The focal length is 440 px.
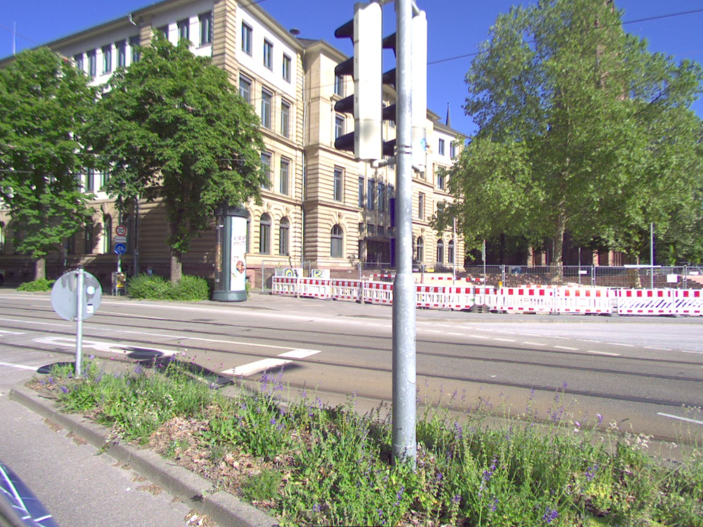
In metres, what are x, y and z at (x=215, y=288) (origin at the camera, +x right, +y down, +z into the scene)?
(-6.90, 1.23, 22.18)

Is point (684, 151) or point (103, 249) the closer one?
point (684, 151)

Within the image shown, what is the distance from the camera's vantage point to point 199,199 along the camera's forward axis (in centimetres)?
2114

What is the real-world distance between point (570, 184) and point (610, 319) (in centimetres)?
1406

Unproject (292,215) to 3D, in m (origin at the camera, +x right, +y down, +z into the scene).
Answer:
(-4.75, -3.72, 35.30)

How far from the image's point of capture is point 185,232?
21705 millimetres

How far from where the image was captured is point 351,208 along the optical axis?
3845 centimetres

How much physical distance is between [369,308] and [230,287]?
21.6ft

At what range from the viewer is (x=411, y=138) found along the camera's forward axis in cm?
282

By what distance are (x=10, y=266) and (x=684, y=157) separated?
2081 inches

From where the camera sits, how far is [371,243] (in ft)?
141

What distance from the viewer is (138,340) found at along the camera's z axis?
9.35 m

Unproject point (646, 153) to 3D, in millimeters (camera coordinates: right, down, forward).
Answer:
(17920, -6496, 26539)

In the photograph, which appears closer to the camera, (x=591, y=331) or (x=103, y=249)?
(x=591, y=331)

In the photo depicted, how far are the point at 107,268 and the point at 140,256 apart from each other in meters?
4.03

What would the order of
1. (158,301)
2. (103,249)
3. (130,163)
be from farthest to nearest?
(103,249) → (158,301) → (130,163)

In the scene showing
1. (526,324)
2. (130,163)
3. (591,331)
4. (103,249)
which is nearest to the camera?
(591,331)

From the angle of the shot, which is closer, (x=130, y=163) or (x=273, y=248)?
(x=130, y=163)

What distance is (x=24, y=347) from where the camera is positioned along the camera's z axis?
8.34 metres

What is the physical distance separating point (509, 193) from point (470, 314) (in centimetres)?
1272

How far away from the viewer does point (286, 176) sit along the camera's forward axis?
35566 mm

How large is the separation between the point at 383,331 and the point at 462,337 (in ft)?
6.67

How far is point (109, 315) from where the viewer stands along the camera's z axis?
14643 millimetres
